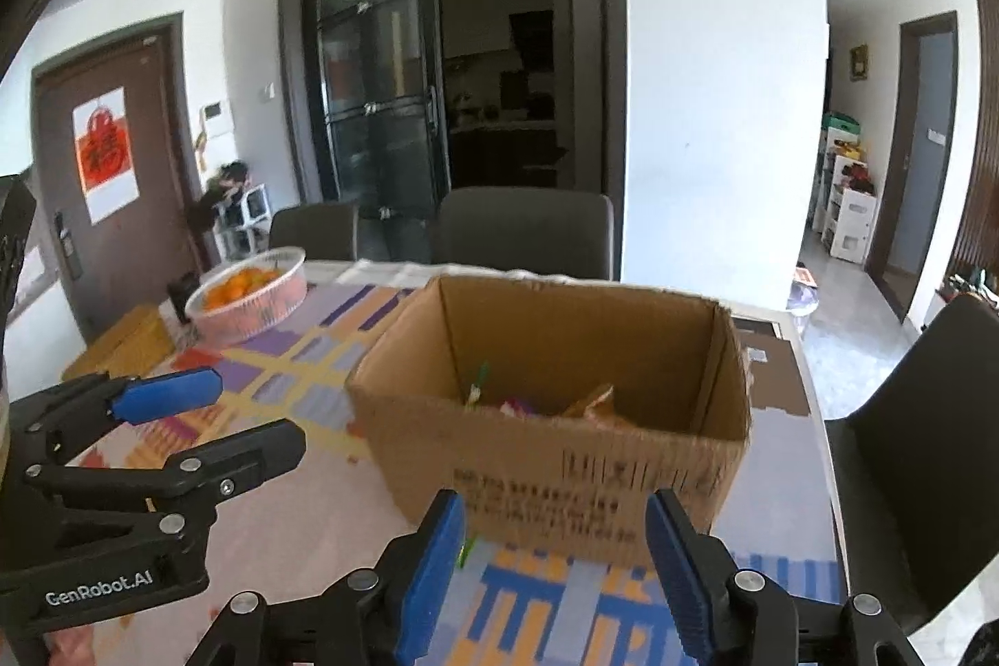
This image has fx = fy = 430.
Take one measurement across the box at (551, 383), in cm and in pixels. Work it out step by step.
Physical span: about 19.8 cm
Edges: (526, 547), (567, 284)
Span in pixels = sqrt((567 - 526)^2 + (547 - 284)^2) = 266 px
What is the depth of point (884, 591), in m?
0.430
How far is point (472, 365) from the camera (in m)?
0.387
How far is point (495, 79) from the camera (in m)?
2.970
